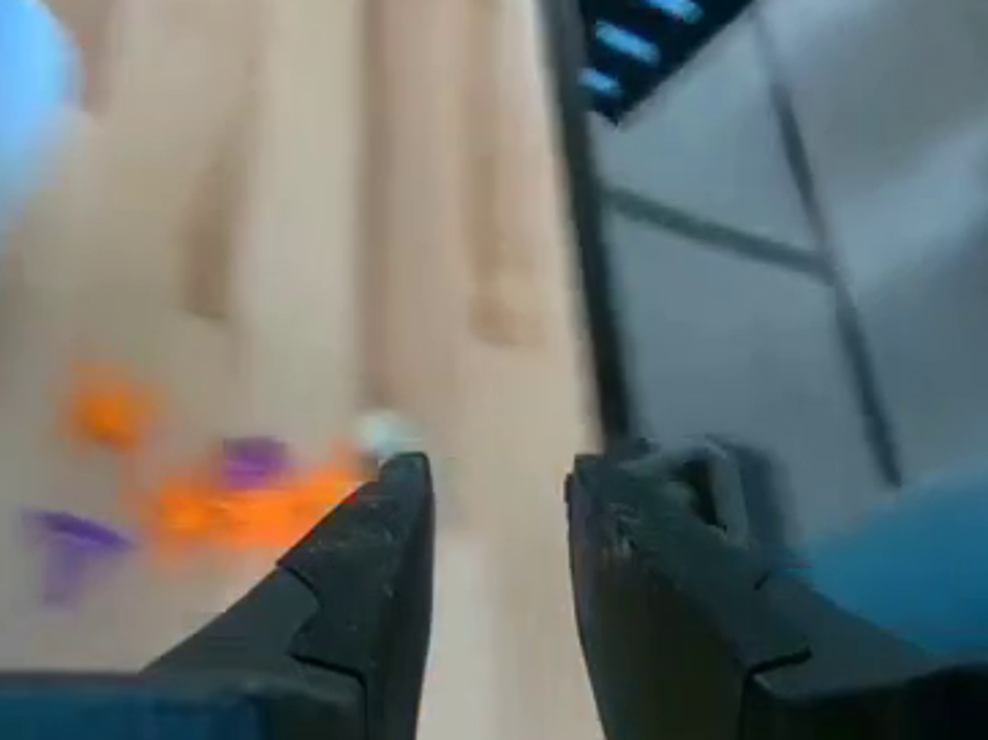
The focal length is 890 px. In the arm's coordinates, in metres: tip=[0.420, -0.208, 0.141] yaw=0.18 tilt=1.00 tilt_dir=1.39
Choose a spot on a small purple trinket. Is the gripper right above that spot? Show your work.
Small purple trinket: at (80, 542)
Where the gripper would land: (191, 698)
Offset right in the image ≈ -0.034 m
Offset up in the image ≈ 0.034 m
Image right, in the arm's axes = (cos(yaw), sin(yaw)) = (cos(0.18), sin(0.18)) = (0.984, 0.179)
Image up, in the arm's axes = (-sin(yaw), cos(yaw)) = (-0.179, 0.984)
Move = offset right · image right + offset up · image up = -0.034 · (0.984, 0.179) + 0.034 · (-0.179, 0.984) = (-0.040, 0.027) m
Goal = tip + move = (0.420, -0.208) + (-0.040, 0.027) = (0.380, -0.181) m
Length of the move = √((-0.040)² + 0.027²) = 0.048 m
Lined up (within 0.02 m)? 0.048 ≥ 0.02, so no
